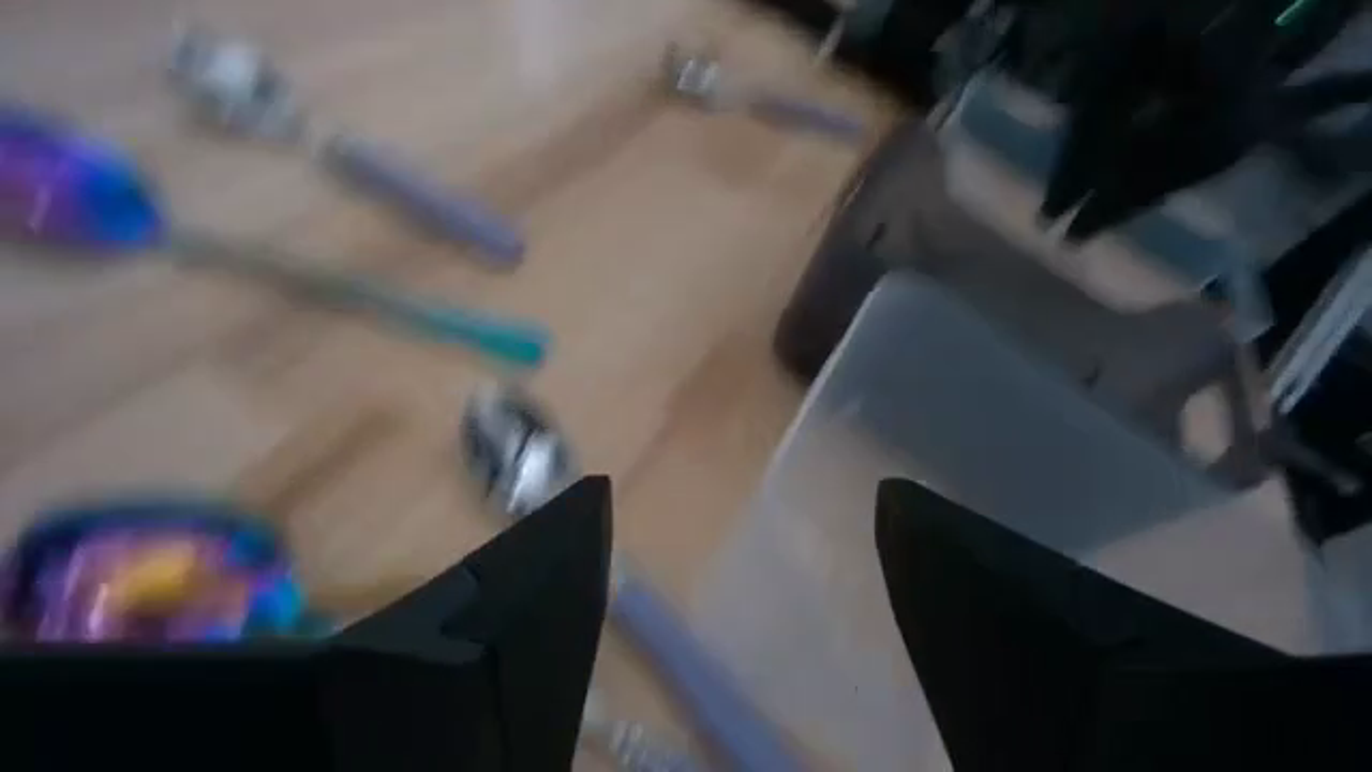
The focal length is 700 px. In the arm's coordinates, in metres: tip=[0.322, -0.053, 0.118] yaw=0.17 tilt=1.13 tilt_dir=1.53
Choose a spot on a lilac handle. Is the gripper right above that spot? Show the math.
Lilac handle: at (365, 164)
Spot straight below the gripper: (541, 734)
Error right in the image: about -0.114 m
Error up in the image: about 0.211 m
Image right, in the arm's axes = (cos(yaw), sin(yaw)) = (cos(0.17), sin(0.17)) = (0.986, 0.169)
Image up, in the arm's axes = (-sin(yaw), cos(yaw)) = (-0.169, 0.986)
Move = error right * image right + error up * image up = -0.114 * (0.986, 0.169) + 0.211 * (-0.169, 0.986) = (-0.148, 0.189) m
New position = tip + move = (0.322, -0.053) + (-0.148, 0.189) = (0.174, 0.136) m
Length of the move = sqrt((-0.148)^2 + 0.189^2) = 0.240 m
Lined up (within 0.02 m)? 0.240 >= 0.02, so no
